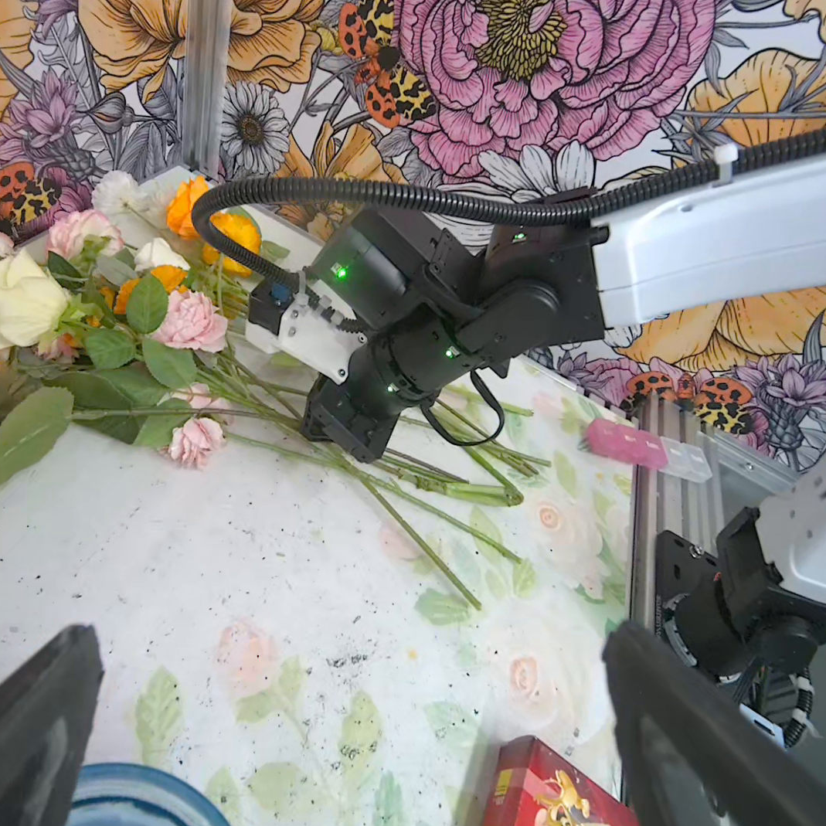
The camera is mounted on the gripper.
The distance separating the cream rose located at x=20, y=297 from the fingertips is 15.8 inches.
The gripper's remaining advance to be level with the red box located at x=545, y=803 is 4.5 inches.
The gripper is lined up with the red box once it moves 4.9 inches right and 11.7 inches down.
